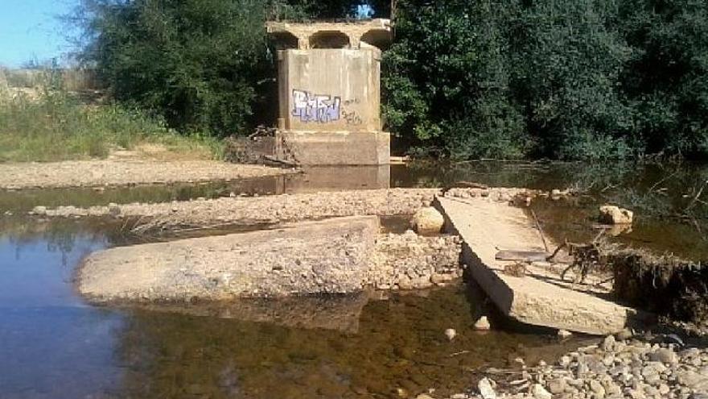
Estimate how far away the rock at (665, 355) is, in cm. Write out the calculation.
Edges: (649, 354), (677, 357)
True span ≈ 26.9 cm
Apparent span = √((677 − 649)² + (357 − 354)²) = 28 px
Focal length ≈ 790 px
Depth = focal length × true span / apparent span = 790 × 26.9 / 28 = 759.0 cm
